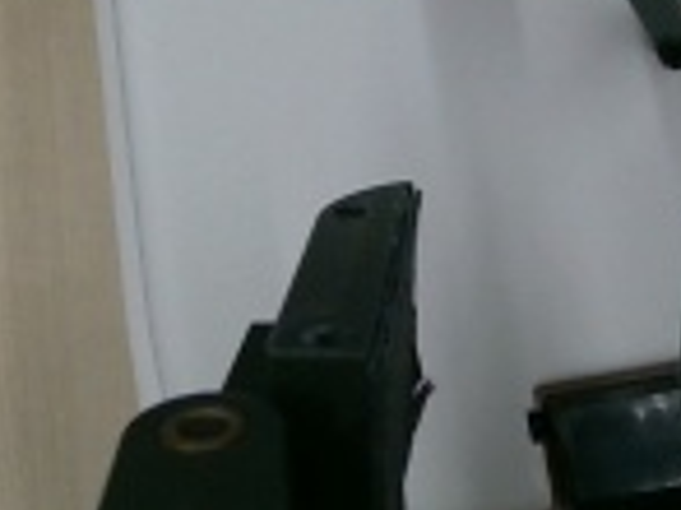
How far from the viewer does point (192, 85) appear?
0.155 m

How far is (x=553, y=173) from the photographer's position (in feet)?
0.490

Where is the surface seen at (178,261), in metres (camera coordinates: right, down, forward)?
(-0.023, 0.001, 0.149)

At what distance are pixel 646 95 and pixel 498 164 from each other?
1.03 inches

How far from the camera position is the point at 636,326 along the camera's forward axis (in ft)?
0.474

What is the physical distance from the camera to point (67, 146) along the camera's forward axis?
0.305m

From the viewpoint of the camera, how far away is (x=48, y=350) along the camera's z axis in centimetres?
29.4

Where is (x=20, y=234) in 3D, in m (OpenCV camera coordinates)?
(-0.090, -0.007, 0.300)

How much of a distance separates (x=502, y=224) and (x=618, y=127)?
0.95 inches

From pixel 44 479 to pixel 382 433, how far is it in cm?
22.8

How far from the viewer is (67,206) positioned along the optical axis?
30.2cm

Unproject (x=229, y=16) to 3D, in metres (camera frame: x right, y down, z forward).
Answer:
(-0.017, -0.037, 0.157)

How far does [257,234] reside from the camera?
14.9 cm

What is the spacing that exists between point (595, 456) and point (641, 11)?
6.3 cm

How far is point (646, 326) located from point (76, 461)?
0.189 meters

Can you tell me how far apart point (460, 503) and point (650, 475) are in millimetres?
27

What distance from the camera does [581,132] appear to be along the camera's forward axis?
151 millimetres

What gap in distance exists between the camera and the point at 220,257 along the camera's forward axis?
14.9 centimetres
